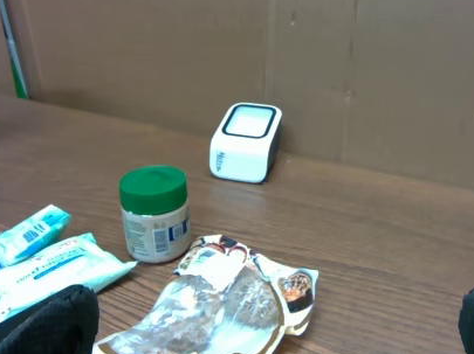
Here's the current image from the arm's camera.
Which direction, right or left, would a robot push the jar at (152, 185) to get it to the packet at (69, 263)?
left
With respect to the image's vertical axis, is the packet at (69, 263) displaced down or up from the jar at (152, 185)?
down
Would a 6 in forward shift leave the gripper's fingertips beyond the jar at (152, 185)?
nope
